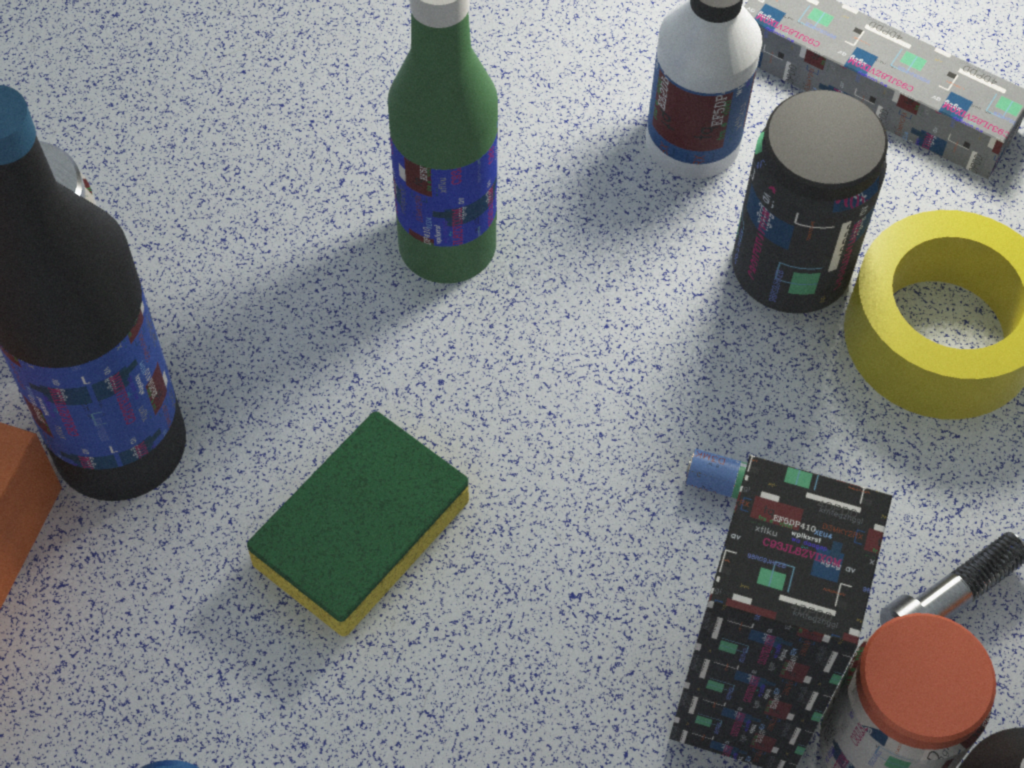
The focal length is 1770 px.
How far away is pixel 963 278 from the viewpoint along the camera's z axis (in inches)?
41.85

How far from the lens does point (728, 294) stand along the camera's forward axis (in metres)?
1.066

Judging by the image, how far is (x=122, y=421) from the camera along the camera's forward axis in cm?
92.3

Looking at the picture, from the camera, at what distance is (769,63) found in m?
1.141

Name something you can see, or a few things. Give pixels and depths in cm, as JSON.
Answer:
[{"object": "bottle", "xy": [444, 147], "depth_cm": 94.9}]

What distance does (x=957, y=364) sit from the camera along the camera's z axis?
98.8 cm

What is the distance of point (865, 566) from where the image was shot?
2.542ft

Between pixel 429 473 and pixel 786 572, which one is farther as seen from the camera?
pixel 429 473

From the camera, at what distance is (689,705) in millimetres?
879

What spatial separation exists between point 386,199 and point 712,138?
203mm

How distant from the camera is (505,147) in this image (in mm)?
1117

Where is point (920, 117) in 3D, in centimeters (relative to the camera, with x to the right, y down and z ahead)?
(25.4, -16.5, 110.0)

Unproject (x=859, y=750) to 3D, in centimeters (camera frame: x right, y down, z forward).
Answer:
(16.9, 17.9, 86.5)

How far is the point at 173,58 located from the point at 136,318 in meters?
0.328

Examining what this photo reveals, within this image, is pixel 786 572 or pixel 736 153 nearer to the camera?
pixel 786 572

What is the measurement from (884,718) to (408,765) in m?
0.250

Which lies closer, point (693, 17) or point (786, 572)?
point (786, 572)

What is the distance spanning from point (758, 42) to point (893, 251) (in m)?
0.145
